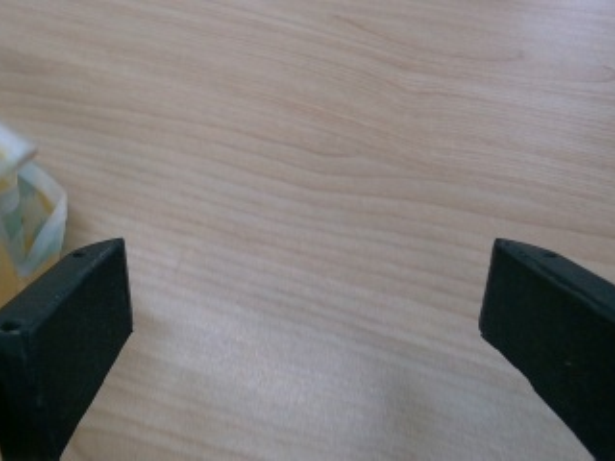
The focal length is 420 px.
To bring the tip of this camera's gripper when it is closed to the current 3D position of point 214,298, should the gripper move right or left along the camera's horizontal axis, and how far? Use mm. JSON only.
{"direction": "left", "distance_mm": 31}

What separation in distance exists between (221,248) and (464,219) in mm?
92

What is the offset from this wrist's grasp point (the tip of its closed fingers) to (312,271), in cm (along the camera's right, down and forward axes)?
(0.3, 0.8, 3.6)

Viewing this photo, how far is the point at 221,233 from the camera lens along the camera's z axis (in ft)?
0.505

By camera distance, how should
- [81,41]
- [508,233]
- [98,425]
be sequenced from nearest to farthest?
1. [98,425]
2. [508,233]
3. [81,41]

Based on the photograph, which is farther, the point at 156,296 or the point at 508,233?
the point at 508,233

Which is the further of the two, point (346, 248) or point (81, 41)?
point (81, 41)

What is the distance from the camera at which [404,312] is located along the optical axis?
14.3 cm

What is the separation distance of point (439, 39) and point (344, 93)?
67 millimetres

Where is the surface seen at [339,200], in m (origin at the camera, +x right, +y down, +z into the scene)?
(0.012, -0.012, 0.165)

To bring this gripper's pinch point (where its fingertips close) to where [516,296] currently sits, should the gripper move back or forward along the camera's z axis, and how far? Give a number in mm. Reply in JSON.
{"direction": "back", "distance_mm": 24}

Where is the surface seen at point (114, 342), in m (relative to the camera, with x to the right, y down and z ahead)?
(-0.042, 0.024, 0.086)

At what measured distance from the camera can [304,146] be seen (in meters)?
0.178

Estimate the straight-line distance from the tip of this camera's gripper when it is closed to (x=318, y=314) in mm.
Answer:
35

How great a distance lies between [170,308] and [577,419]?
4.39 inches

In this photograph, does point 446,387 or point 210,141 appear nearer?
point 446,387

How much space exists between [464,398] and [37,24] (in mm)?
269

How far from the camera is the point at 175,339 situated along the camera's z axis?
13.2 centimetres

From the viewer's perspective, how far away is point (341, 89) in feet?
0.651

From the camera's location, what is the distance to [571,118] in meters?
0.196

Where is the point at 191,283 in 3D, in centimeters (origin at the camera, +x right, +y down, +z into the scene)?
(-4.1, 1.8, 14.3)

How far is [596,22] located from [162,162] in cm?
23.9

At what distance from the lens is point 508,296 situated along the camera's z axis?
0.298ft

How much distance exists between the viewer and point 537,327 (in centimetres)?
8.3

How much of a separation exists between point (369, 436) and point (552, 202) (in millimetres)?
115

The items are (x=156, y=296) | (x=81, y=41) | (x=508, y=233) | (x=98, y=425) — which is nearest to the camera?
(x=98, y=425)

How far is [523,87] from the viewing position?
205mm
